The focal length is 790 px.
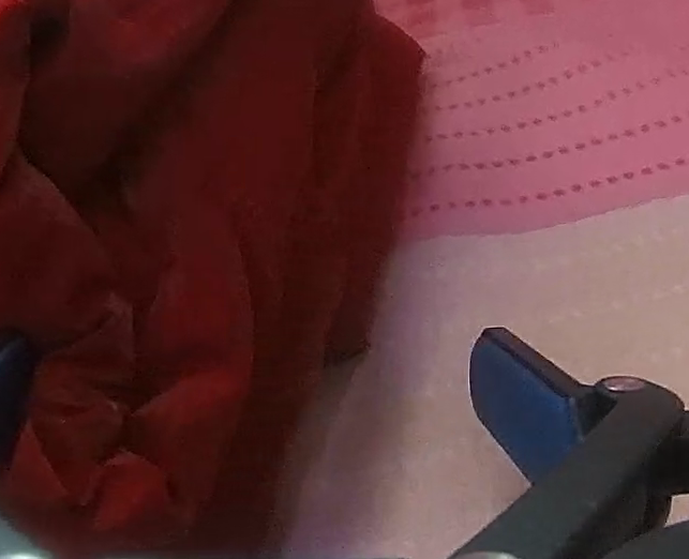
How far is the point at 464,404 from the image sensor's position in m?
0.195

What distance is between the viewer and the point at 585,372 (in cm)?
18.8

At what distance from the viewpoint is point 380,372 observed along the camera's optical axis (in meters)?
0.212

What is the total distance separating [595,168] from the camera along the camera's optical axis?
0.237 meters

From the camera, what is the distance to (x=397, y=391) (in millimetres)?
206

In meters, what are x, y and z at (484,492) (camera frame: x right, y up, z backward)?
(0.032, -0.049, -0.175)

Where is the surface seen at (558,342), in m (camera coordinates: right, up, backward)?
(0.054, -0.017, -0.198)

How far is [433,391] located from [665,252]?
7.3cm

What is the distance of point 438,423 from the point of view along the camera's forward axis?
0.636 feet

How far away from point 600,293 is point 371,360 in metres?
0.064

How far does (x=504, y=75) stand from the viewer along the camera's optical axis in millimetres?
289

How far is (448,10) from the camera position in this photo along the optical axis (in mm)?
338

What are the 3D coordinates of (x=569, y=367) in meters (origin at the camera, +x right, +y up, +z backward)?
(0.055, -0.023, -0.191)

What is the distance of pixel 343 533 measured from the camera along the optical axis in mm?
179

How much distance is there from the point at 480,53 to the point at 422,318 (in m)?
0.136

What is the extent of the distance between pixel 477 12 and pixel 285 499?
0.230m
